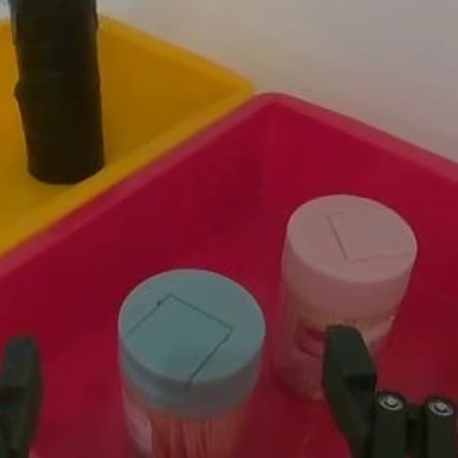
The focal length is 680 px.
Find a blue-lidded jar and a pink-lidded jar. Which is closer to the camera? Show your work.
Blue-lidded jar: at (190, 364), depth ≈ 20.8 cm
Pink-lidded jar: at (348, 288), depth ≈ 24.1 cm
Compare the depths: 20.8 < 24.1
Answer: blue-lidded jar
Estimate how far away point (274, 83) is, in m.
0.43
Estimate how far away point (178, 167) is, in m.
0.31
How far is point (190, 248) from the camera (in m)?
0.35
